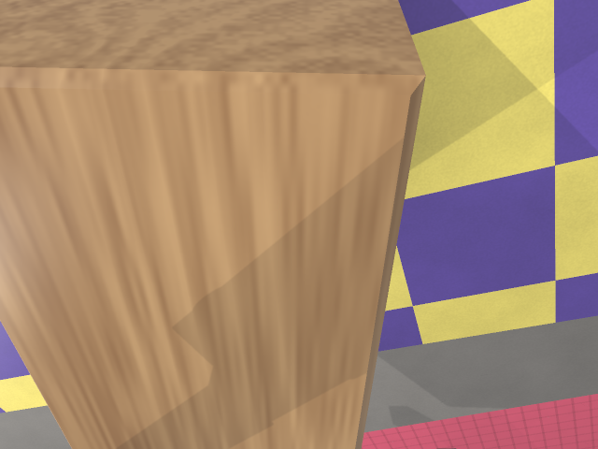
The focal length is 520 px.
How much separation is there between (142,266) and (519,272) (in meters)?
0.156

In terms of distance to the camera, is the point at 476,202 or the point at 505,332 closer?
the point at 476,202

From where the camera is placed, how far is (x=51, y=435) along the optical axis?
0.272m

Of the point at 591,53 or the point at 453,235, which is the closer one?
the point at 591,53

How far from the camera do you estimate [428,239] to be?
177 millimetres

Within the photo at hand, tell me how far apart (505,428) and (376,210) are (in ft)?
6.543

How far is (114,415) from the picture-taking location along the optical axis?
0.289ft

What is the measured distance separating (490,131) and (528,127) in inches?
0.42

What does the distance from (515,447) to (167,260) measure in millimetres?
2125

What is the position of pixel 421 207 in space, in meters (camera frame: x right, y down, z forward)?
(0.040, -0.006, 0.168)

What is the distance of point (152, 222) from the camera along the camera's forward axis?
6.0cm

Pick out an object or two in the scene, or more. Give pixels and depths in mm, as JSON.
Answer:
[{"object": "block", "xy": [203, 213], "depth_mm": 59}]

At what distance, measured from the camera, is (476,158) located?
0.155m

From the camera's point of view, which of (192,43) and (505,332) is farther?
(505,332)

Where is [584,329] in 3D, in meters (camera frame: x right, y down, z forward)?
(0.112, 0.041, 0.205)

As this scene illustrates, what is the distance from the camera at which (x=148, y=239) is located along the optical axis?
0.203 ft

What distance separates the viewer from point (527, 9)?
0.128 meters

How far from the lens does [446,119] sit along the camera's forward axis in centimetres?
14.7
